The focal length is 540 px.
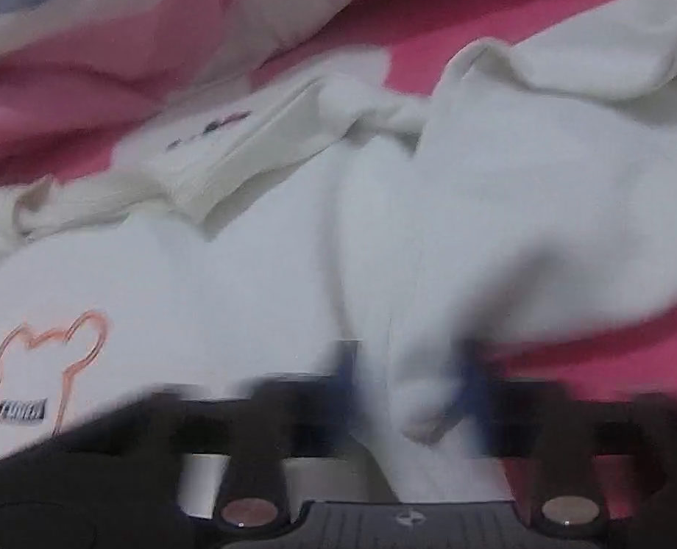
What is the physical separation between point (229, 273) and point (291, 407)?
141 mm

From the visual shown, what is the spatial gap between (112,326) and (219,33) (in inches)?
7.74

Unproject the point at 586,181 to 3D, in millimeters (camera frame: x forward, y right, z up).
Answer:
(136, 66, 24)

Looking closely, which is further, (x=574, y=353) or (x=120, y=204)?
(x=120, y=204)

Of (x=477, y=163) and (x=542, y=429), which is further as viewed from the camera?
(x=477, y=163)

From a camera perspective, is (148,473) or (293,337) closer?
(148,473)

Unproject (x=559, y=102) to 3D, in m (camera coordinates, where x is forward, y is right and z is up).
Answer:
(0.156, 0.068, 0.053)

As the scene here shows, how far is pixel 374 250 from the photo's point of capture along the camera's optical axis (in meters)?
0.191

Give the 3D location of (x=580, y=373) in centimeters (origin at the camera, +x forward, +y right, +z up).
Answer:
(14.3, 6.6, -2.9)

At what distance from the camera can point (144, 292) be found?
24.2 centimetres

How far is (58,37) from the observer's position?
0.310 metres

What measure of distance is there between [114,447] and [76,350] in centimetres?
18.5

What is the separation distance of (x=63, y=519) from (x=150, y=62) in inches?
13.51

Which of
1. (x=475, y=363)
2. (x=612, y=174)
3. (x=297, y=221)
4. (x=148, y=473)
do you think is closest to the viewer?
(x=148, y=473)

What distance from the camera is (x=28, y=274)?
30.3 centimetres

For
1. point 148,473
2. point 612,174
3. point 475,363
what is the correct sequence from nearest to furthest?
point 148,473, point 475,363, point 612,174

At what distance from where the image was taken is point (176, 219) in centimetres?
26.6

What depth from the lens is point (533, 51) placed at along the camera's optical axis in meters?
0.169

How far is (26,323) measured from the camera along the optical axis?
27.4 centimetres

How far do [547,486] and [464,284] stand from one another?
2.59 inches

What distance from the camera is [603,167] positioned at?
13.7 centimetres

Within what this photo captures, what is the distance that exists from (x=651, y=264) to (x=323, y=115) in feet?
0.523

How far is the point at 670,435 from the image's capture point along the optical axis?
0.068 meters
